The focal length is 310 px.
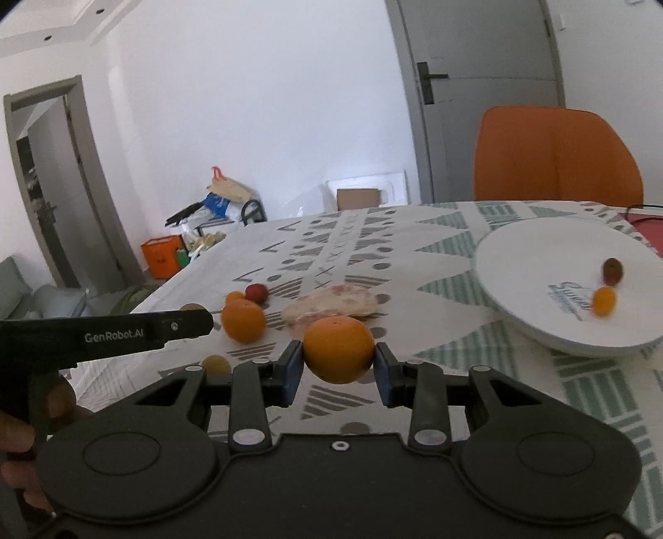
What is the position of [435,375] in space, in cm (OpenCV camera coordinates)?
(2.9, 3.1, 8.7)

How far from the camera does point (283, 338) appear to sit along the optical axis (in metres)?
0.271

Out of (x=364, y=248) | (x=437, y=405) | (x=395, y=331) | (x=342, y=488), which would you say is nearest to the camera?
(x=342, y=488)

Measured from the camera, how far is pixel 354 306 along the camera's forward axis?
0.866 feet

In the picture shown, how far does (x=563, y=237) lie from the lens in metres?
0.266

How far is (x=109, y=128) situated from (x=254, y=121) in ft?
4.861

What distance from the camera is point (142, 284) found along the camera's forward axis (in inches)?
94.68

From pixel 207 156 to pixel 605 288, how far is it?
219.3cm

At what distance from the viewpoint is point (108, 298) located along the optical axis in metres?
2.351

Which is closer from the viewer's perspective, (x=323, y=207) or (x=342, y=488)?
(x=342, y=488)

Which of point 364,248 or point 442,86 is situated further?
point 442,86

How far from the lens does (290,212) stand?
1734 millimetres

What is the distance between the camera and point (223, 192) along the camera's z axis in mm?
1806

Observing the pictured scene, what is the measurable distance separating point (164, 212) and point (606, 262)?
267.2 cm

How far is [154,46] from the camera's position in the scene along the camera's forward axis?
1497 mm

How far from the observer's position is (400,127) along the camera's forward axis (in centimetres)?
149.5

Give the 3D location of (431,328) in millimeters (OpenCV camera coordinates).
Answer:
(73, 44, 240)

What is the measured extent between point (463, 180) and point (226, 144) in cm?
147.0

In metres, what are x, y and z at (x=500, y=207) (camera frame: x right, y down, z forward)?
(0.245, -0.103, 0.424)

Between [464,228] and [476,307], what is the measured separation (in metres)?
0.166

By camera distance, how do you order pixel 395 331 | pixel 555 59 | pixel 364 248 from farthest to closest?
1. pixel 555 59
2. pixel 364 248
3. pixel 395 331

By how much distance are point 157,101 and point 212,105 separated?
0.551 meters

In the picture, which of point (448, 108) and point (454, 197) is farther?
point (454, 197)
